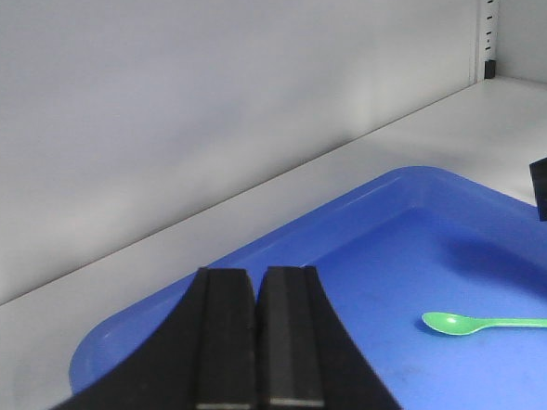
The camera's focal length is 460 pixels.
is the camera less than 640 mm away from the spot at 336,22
Yes
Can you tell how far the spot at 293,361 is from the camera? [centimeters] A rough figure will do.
I'd say 8 cm.
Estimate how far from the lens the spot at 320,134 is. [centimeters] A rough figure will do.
Close to 53 cm.
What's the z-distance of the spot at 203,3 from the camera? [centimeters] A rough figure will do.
Depth: 40 cm.
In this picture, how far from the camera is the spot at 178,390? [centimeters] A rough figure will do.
Its depth is about 7 cm.
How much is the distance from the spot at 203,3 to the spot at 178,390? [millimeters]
Somewhere around 393 mm.
